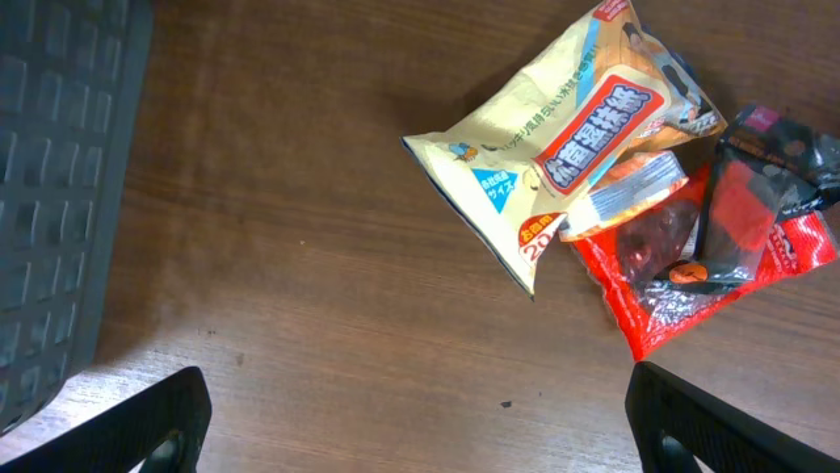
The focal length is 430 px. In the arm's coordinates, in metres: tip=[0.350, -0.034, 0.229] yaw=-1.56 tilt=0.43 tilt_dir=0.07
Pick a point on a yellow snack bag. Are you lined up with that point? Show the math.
Yellow snack bag: at (605, 100)
Going straight down, the gripper lands at: (427, 271)
Error right in the picture ≈ 0.117 m
Error up in the picture ≈ 0.120 m
Picture right, in the arm's axes = (cos(yaw), sin(yaw)) = (cos(-1.56), sin(-1.56)) = (0.011, -1.000)
Picture up, in the arm's axes = (-sin(yaw), cos(yaw)) = (1.000, 0.011)
Move = error right · picture right + error up · picture up = 0.117 · (0.011, -1.000) + 0.120 · (1.000, 0.011) = (0.121, -0.116) m
Target = tip + move = (0.350, -0.034) + (0.121, -0.116) = (0.471, -0.150) m
Length of the move = √(0.121² + (-0.116)²) = 0.168 m
Lined up (within 0.02 m)? 0.168 ≥ 0.02, so no
